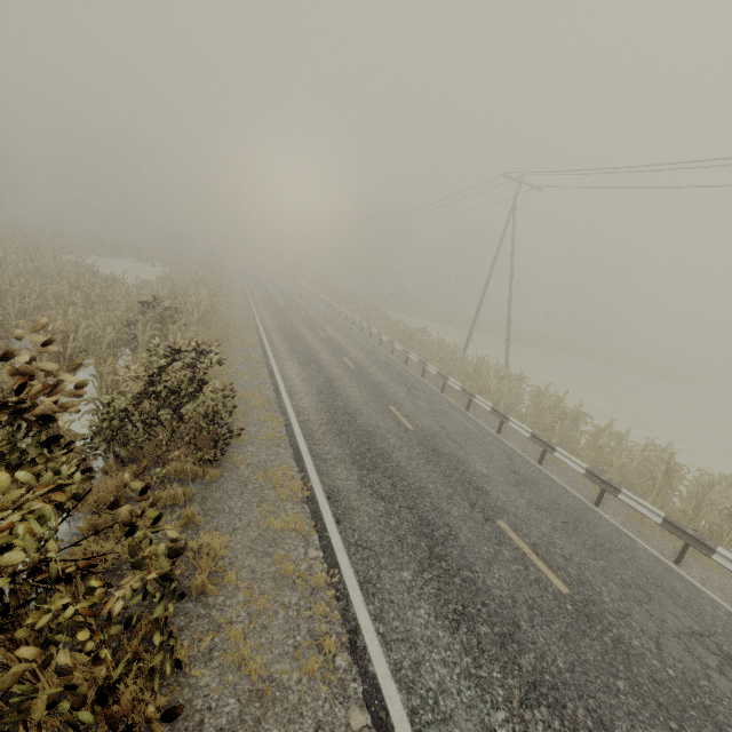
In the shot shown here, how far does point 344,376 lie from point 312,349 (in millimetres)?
3843

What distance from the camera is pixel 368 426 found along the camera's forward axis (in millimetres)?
10898

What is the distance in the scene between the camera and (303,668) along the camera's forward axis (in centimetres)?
430

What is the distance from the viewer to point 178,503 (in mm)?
6457

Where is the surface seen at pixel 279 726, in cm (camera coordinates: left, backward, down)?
(90, -380, 374)

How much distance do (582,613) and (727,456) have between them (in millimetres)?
22777

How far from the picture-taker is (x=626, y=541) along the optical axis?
8.30 m

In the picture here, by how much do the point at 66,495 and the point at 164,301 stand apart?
40.2ft

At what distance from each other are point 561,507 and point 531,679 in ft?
17.0

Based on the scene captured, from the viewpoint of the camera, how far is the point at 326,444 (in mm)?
9375

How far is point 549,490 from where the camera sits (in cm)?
978

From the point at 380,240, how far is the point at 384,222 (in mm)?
3184

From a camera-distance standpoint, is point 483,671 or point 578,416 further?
point 578,416

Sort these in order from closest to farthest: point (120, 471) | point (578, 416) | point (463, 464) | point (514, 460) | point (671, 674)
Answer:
1. point (671, 674)
2. point (120, 471)
3. point (463, 464)
4. point (514, 460)
5. point (578, 416)

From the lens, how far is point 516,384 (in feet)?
59.1

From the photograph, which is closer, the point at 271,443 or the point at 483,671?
the point at 483,671

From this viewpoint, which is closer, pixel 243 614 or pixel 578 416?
pixel 243 614

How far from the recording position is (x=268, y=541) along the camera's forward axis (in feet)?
20.1

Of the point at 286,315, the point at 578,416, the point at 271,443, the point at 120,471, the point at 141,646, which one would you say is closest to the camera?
the point at 141,646

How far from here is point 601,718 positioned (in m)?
4.35

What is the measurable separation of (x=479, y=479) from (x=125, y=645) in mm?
7638
